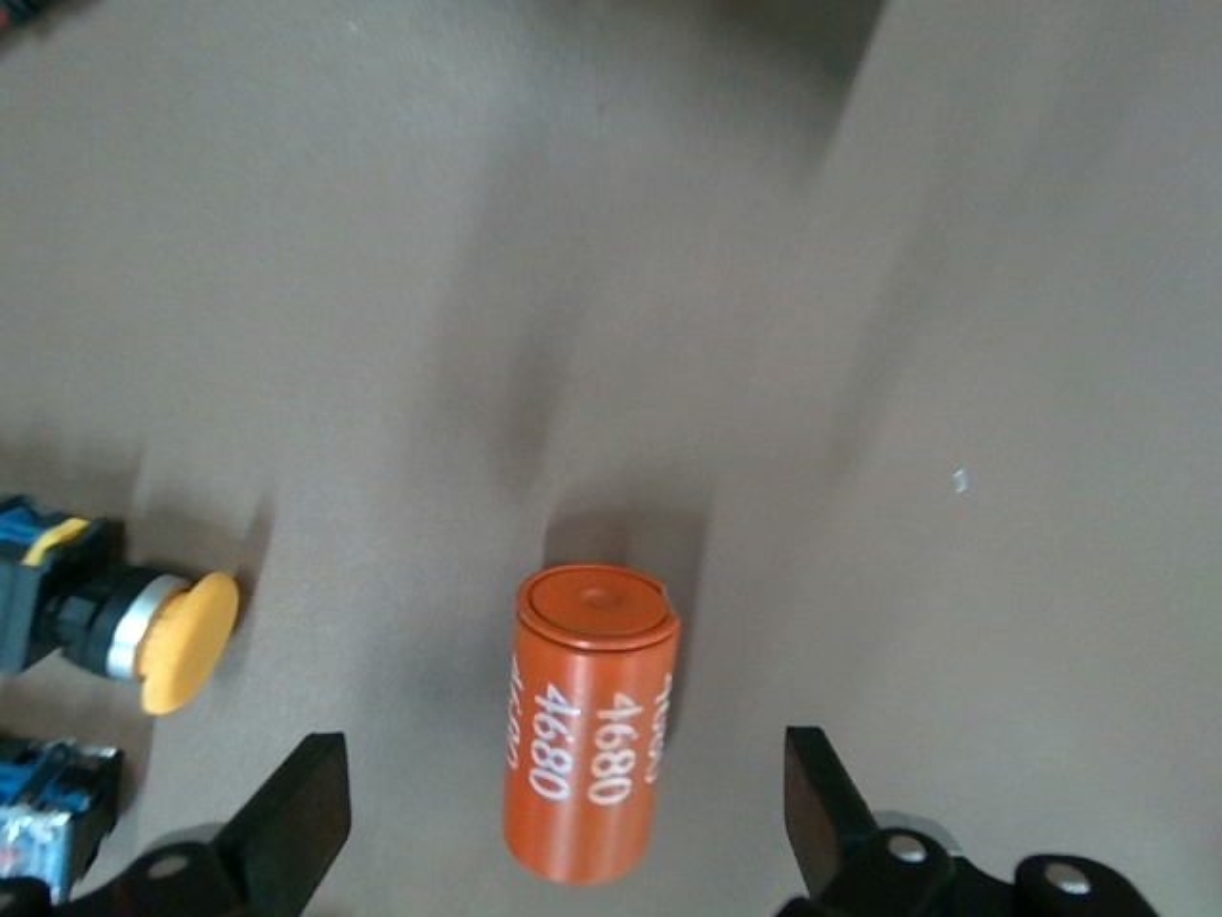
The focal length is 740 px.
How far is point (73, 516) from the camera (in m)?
0.20
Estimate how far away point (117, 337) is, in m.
0.19
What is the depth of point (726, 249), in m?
0.20
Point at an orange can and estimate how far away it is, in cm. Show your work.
Position in the image: (596, 639)
Endpoints: (511, 717), (663, 730)
Span in pixels = √((663 − 511)² + (730 − 717)²) = 153 px
True span ≈ 4.2 cm
Depth = focal length × true span / span in pixels = 740 × 4.2 / 153 = 20.3 cm
